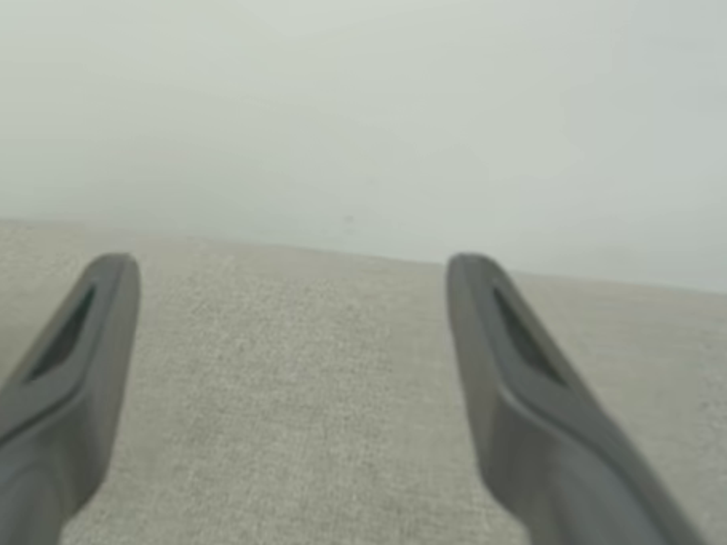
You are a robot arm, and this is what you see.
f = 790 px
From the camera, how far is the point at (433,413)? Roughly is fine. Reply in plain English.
The camera sees the point at (433,413) at a depth of 314 mm.
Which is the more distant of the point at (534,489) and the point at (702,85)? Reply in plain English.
Given the point at (534,489) and the point at (702,85), the farther one from the lens is the point at (702,85).
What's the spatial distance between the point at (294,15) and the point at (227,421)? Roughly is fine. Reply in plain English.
The real-world distance between the point at (294,15) and the point at (227,421) is approximately 338 mm.
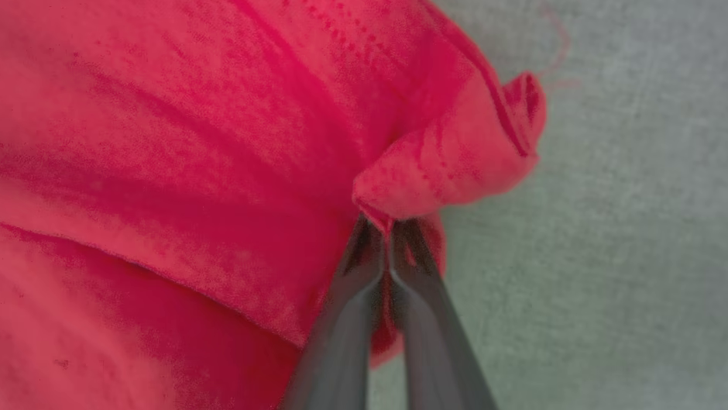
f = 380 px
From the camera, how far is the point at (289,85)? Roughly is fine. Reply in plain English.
The camera sees the point at (289,85) at a depth of 92 mm.
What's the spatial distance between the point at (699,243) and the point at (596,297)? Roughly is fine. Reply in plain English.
The real-world distance between the point at (699,243) and the point at (596,297) is approximately 31 mm.
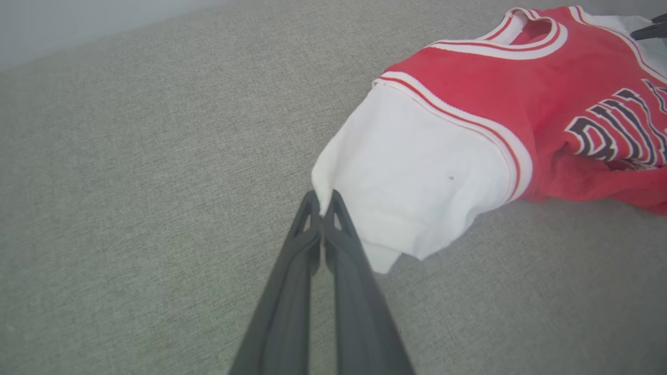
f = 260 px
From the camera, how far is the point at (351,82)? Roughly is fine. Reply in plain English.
The camera sees the point at (351,82) at a depth of 222 mm.
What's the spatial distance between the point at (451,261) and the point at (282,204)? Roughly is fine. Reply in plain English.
The real-world distance between the point at (451,261) and the point at (282,204) is approximately 120 mm.
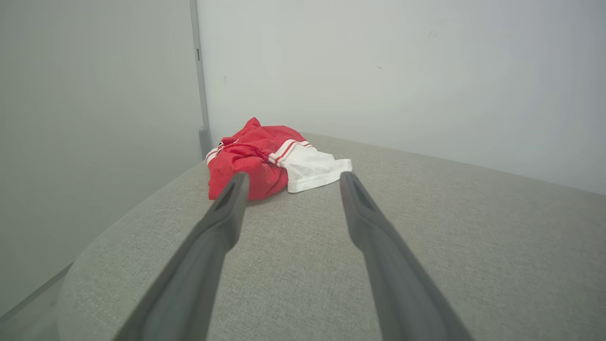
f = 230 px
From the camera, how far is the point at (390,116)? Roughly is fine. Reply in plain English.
The camera sees the point at (390,116) at a depth of 669 mm.
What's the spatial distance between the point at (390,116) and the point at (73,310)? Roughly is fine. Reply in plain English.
The real-world distance between the point at (390,116) and the point at (73,310) is approximately 729 mm.
